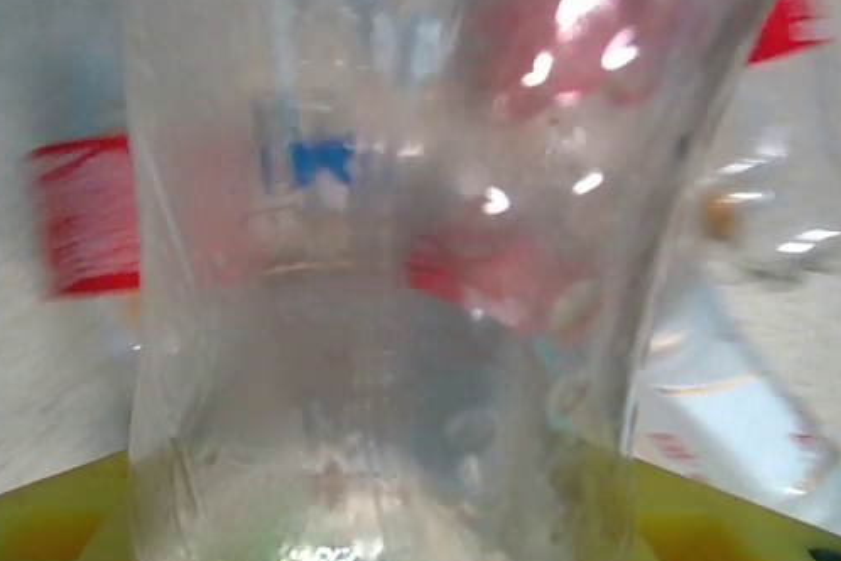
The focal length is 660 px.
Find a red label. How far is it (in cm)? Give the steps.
Pixel: (83, 179)
Edges: (77, 142), (99, 292)
Span in the image = sqrt((99 - 77)^2 + (292 - 142)^2) = 152 px
Physical span ≈ 4.4 cm
Distance = focal length * physical span / span in the image = 660 * 4.4 / 152 = 19.1 cm
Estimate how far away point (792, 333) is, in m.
0.370
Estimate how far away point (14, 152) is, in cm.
23.5
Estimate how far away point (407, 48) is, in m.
0.285
